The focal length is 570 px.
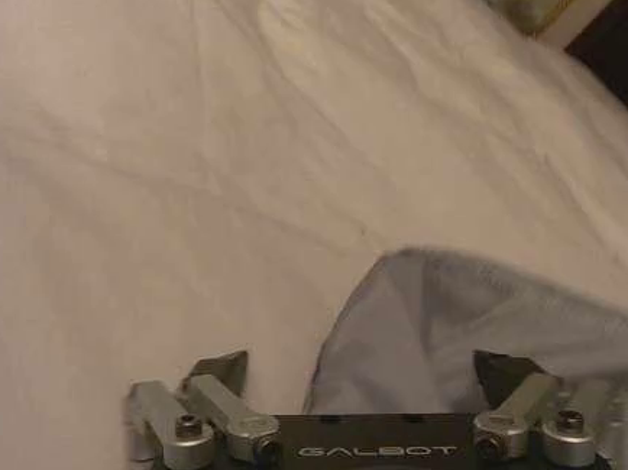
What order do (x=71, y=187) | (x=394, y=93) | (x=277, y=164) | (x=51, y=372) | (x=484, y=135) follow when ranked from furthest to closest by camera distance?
(x=484, y=135) > (x=394, y=93) > (x=277, y=164) > (x=71, y=187) > (x=51, y=372)

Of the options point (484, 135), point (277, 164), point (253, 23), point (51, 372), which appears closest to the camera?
point (51, 372)

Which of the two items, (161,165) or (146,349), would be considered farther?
(161,165)

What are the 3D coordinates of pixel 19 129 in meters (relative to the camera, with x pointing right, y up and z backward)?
(-0.129, 0.046, -0.252)

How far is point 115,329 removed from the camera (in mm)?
210

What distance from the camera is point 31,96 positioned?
27.0 centimetres

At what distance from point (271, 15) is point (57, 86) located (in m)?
0.299

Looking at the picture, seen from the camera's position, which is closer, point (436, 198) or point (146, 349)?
point (146, 349)

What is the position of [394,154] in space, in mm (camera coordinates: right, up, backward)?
(71, 72, -504)

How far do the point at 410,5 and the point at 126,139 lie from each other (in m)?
0.976

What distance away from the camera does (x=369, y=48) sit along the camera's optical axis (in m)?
0.669

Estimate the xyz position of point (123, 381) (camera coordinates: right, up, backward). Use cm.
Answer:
(-6.5, -5.0, -19.7)

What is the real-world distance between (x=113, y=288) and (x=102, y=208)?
43 millimetres

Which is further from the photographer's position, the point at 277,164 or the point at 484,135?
the point at 484,135

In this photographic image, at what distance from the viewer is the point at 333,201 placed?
38.9 centimetres

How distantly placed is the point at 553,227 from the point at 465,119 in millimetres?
176

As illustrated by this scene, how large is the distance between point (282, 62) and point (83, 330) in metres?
0.339

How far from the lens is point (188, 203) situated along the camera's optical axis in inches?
11.19

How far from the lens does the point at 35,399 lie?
0.574 feet

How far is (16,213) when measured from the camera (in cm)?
21.8

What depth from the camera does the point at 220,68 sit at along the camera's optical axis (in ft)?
1.262

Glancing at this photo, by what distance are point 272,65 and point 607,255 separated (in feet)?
1.605

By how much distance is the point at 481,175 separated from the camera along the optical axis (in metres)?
0.592
